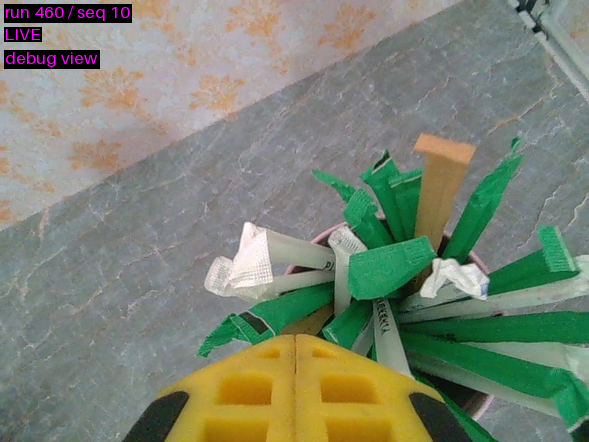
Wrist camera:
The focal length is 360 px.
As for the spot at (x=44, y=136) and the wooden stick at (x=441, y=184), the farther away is the spot at (x=44, y=136).
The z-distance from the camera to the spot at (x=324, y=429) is 5.4 centimeters.
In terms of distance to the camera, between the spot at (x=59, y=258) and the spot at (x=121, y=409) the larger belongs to the spot at (x=59, y=258).
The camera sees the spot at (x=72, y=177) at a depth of 38.9 centimeters.
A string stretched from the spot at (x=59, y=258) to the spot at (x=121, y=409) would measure 17.7 centimeters.
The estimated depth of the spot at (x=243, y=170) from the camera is 37.2 centimeters.
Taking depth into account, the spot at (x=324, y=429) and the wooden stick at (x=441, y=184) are 8.0 centimeters apart.
